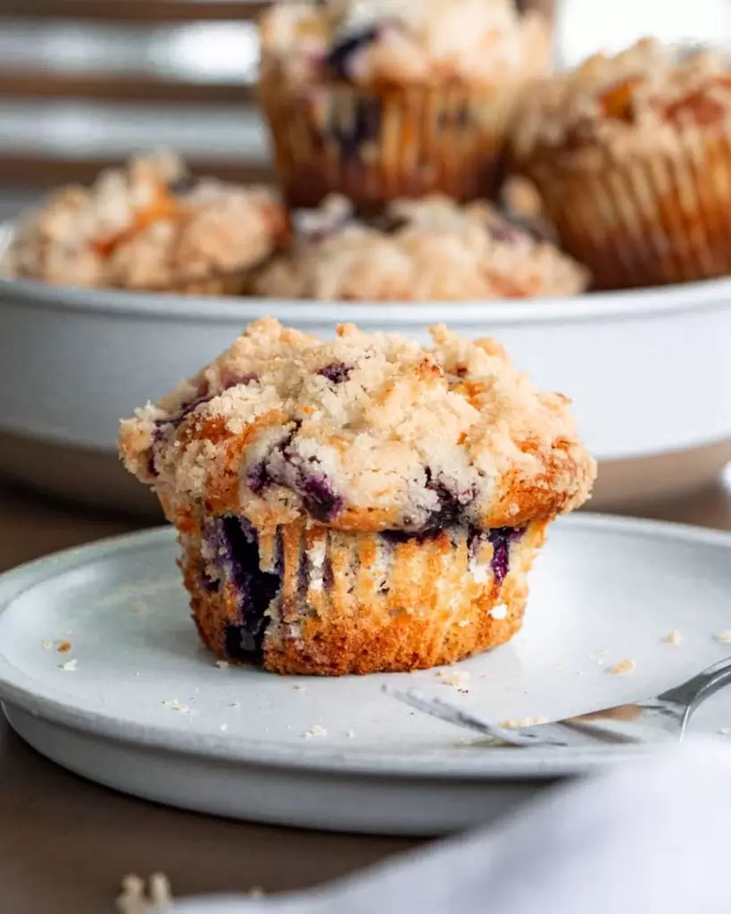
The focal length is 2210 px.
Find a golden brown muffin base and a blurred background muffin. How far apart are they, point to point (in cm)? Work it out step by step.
Golden brown muffin base: at (370, 602), depth ≈ 39.9 cm
Blurred background muffin: at (417, 255), depth ≈ 55.9 cm
Difference in the image plane ≈ 7.8 cm
Depth difference = 55.9 − 39.9 = 16.0 cm
Distance = √(difference in the image plane² + depth difference²) = √(7.8² + 16.0²) = 17.8 cm
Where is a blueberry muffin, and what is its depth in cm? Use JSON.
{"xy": [358, 497], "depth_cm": 38.2}
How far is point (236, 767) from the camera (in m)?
0.335
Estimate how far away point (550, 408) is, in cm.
41.2
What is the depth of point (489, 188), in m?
0.652
